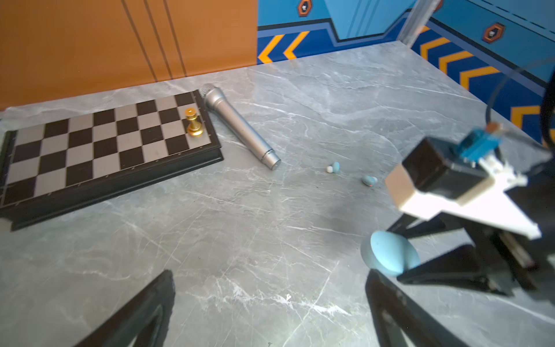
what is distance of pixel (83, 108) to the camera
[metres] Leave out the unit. 0.412
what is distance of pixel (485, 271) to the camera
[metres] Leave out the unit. 0.140
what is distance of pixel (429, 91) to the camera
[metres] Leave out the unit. 0.549
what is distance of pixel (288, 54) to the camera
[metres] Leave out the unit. 0.601
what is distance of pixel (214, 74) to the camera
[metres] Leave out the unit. 0.512
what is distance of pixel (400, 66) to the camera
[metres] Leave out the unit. 0.613
